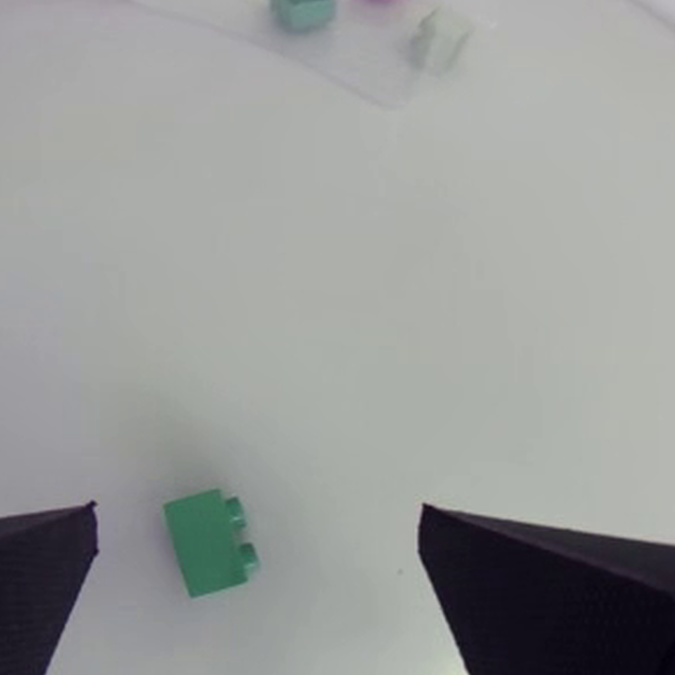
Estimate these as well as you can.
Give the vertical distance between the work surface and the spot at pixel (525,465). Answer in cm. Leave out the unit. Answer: 0.0
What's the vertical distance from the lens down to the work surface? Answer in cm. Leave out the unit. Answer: 19.5
